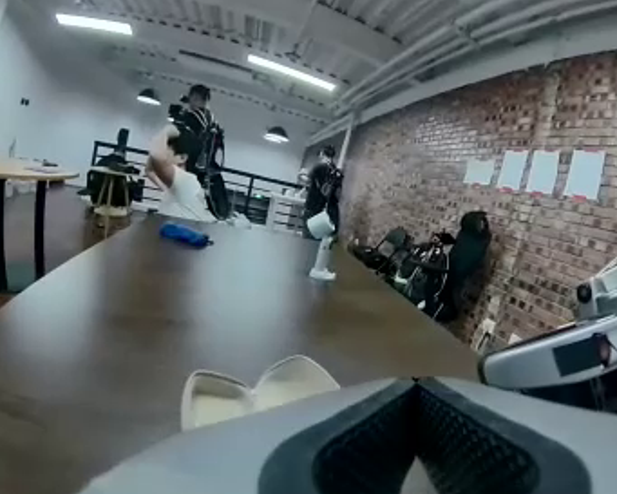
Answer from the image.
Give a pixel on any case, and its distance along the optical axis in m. 256,389, 0.31 m
